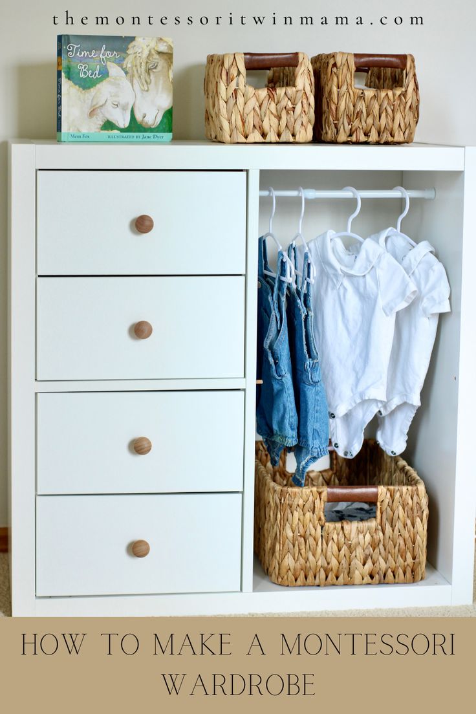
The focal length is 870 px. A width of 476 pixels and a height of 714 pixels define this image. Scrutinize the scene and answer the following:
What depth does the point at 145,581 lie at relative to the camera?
200 cm

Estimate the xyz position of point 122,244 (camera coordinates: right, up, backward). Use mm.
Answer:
(-253, 247, -1899)

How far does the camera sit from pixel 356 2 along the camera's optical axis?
7.57 feet

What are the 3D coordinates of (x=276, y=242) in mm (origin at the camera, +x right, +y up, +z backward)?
(97, 289, -2195)

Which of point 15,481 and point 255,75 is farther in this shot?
point 255,75

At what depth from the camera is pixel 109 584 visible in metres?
1.99

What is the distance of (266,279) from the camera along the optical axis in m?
2.13

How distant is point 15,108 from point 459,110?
1200mm

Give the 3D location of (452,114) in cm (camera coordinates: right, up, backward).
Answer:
(59, 67, -240)

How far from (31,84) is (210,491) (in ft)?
3.75

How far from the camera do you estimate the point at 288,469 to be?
2.51 m

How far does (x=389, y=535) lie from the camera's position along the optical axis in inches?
83.0

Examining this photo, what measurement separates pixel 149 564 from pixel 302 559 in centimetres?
37

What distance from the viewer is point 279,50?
2.30 m

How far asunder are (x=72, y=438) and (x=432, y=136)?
4.26ft

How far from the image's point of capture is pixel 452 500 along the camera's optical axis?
6.85ft

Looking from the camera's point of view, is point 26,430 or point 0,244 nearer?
point 26,430

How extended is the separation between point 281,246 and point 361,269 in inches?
13.3

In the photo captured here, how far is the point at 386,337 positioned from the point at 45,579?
975 mm

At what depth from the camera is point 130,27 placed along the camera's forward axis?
88.7 inches

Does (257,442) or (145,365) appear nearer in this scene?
(145,365)
